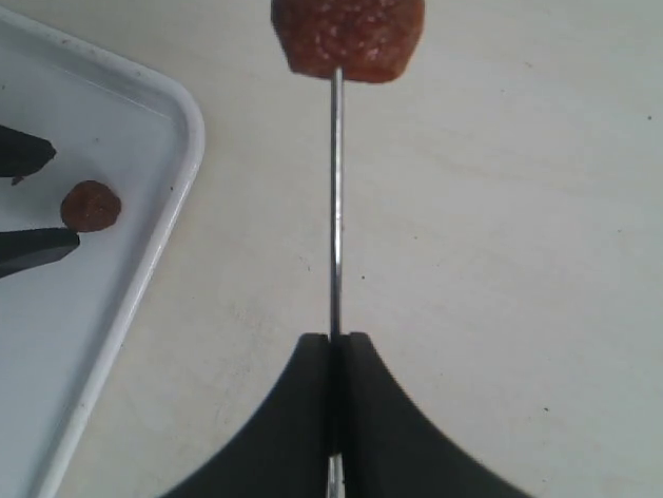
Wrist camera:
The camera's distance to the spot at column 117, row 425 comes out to 229 millimetres.
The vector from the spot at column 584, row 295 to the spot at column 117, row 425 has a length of 194 millimetres.
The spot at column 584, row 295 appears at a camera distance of 176 millimetres.
